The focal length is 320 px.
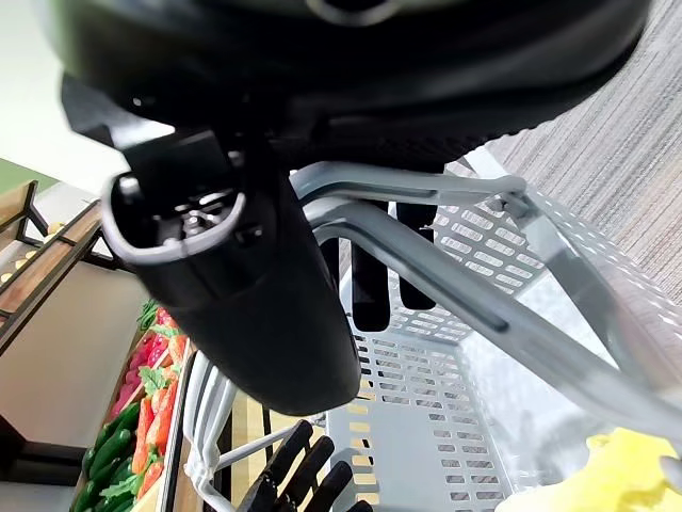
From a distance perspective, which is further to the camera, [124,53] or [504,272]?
[504,272]

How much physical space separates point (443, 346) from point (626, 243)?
0.51 m

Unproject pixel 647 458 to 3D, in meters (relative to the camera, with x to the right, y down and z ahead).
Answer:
(0.123, 0.077, 0.125)

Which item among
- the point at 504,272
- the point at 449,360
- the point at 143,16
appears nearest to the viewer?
the point at 143,16

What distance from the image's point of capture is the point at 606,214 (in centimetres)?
67.4

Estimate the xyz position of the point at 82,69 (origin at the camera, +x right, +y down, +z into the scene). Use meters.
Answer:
(-0.036, -0.027, 0.045)

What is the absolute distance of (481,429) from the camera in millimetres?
346

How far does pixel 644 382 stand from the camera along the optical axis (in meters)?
0.13

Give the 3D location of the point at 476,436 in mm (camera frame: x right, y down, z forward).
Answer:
(145, 181, 338)

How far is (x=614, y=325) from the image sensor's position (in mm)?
144

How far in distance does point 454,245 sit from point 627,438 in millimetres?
173

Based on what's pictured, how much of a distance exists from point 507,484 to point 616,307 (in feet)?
0.94

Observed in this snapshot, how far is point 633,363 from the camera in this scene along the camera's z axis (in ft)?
0.43

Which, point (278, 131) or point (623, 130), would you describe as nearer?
point (278, 131)

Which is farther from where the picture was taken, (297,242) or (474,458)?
(474,458)

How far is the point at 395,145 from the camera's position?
6.2 centimetres

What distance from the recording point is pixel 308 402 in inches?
2.97

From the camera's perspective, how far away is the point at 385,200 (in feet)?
0.27

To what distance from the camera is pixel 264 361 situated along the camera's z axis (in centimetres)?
6.3

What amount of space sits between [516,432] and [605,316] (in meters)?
0.25

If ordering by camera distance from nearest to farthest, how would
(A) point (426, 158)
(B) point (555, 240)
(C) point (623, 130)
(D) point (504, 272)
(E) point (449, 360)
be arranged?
1. (A) point (426, 158)
2. (B) point (555, 240)
3. (D) point (504, 272)
4. (E) point (449, 360)
5. (C) point (623, 130)

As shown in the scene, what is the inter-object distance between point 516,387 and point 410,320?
0.13 meters

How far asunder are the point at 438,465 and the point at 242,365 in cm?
30.9
